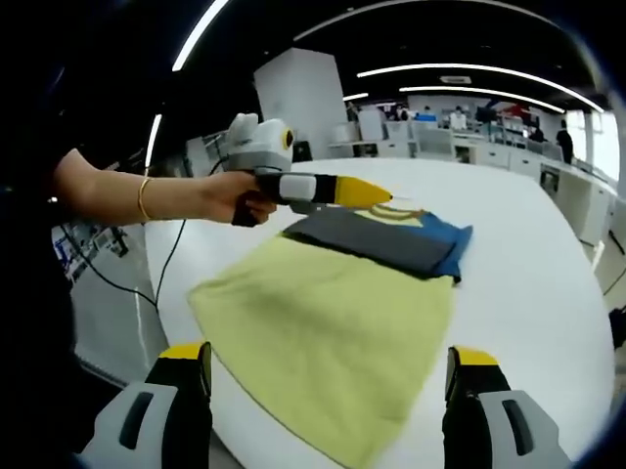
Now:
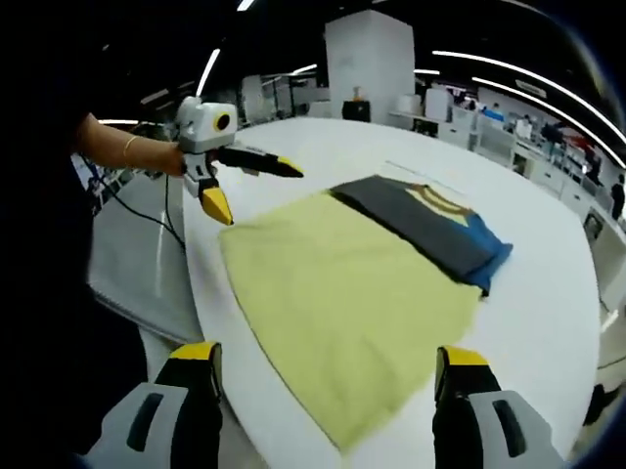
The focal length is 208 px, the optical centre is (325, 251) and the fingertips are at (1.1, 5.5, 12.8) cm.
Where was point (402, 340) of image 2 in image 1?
[386, 349]
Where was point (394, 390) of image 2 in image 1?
[393, 399]
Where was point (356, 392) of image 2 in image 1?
[354, 412]
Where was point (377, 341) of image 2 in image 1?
[360, 358]
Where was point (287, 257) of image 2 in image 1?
[254, 303]
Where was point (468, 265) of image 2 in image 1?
[431, 260]
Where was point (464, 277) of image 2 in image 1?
[430, 271]
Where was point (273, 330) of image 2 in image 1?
[257, 376]
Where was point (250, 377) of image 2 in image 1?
[244, 423]
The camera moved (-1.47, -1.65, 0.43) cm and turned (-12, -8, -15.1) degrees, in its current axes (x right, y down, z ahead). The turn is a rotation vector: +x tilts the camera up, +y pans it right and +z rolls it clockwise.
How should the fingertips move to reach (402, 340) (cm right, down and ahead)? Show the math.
Match in image 1: (386, 349)
Lens distortion: too large to triangulate
Depth by eye ≈ 18.6 cm
Right of the camera ≈ 7.8 cm
Down from the camera ≈ 9.0 cm
From the fingertips = (right, down, depth) - fingertips = (7.8, 9.0, 18.6) - (1.1, 5.5, 12.8) = (6.7, 3.5, 5.8) cm
Would closing now pinch that exact spot? no
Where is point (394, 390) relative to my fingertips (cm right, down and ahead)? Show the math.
Match in image 1: (393, 399)
Lens distortion: too large to triangulate
Depth by eye ≈ 14.9 cm
Right of the camera ≈ 6.2 cm
Down from the camera ≈ 12.5 cm
From the fingertips = (right, down, depth) - fingertips = (6.2, 12.5, 14.9) - (1.1, 5.5, 12.8) = (5.1, 7.0, 2.1) cm
Would closing now pinch that exact spot? no
